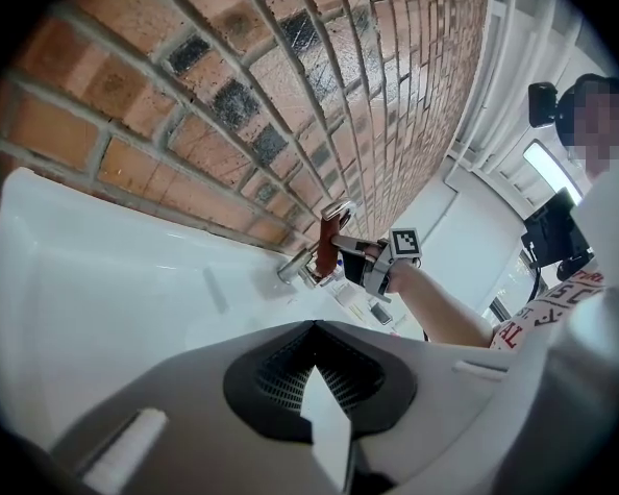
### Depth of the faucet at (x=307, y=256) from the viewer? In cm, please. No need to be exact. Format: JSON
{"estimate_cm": 39}

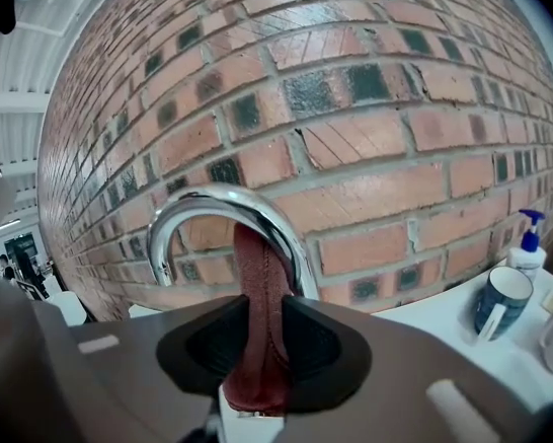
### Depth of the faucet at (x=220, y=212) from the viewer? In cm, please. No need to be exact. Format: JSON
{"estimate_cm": 9}

